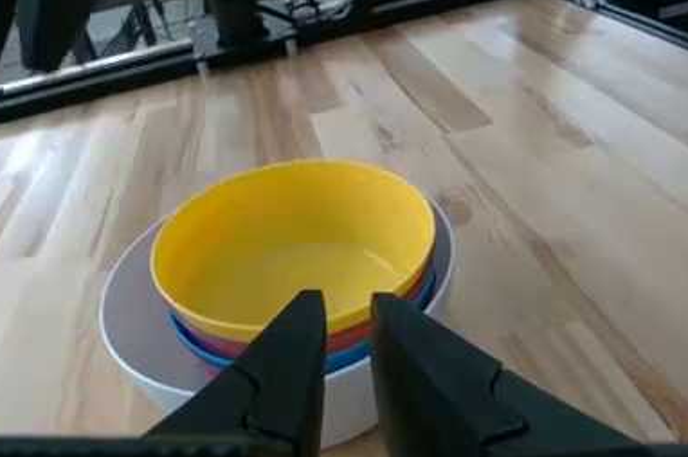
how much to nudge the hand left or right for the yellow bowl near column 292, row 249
About 13 mm to the left.
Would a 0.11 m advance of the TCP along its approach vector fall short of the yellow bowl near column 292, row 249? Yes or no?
Yes
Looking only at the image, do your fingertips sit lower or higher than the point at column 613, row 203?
In the image, the fingertips appear lower than the point at column 613, row 203.
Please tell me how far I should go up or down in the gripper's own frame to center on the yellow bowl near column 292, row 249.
Shift 61 mm down.
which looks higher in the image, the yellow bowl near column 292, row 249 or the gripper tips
In the image, the yellow bowl near column 292, row 249 appears higher than the gripper tips.
